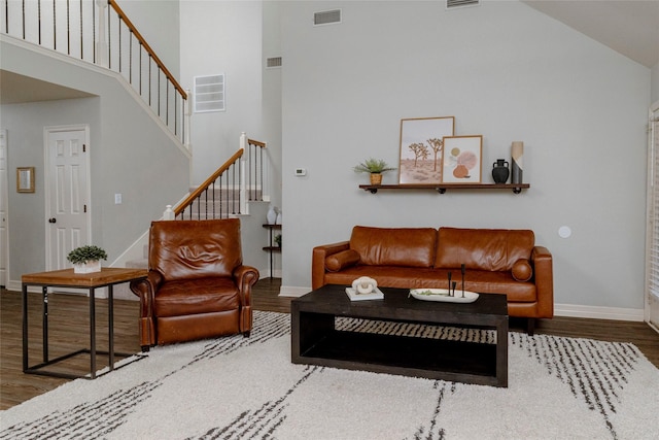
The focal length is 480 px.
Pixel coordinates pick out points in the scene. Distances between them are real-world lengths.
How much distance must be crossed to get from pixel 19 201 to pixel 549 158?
258 inches

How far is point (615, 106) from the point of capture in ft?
15.4

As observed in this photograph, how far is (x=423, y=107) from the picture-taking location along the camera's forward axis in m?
5.30

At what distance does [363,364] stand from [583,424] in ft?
4.07

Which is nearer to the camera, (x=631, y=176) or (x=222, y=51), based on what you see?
(x=631, y=176)

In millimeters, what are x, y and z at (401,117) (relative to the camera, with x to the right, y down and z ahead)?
(794, -1131, 5379)

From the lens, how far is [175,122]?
25.8ft

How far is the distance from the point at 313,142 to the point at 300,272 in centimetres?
155

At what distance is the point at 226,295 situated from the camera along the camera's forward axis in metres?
3.76

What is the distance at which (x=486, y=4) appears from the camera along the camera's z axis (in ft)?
16.5

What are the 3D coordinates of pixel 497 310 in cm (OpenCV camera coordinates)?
(102, 55, 293)

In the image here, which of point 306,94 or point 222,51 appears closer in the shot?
point 306,94

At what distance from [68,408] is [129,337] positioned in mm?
1471

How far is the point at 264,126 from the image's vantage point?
8016 mm

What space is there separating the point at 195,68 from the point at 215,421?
7824 millimetres

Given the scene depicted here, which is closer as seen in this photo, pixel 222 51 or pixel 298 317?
pixel 298 317

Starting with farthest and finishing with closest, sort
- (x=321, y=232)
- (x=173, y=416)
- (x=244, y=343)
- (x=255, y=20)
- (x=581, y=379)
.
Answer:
(x=255, y=20), (x=321, y=232), (x=244, y=343), (x=581, y=379), (x=173, y=416)

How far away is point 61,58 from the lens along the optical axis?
522 centimetres

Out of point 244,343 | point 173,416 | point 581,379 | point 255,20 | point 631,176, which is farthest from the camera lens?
point 255,20

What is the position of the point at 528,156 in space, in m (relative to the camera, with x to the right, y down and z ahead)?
(2.03, -0.65, 4.94)

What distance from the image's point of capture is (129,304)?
541 centimetres

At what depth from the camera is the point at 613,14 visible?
13.0 feet

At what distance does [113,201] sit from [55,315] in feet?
5.73
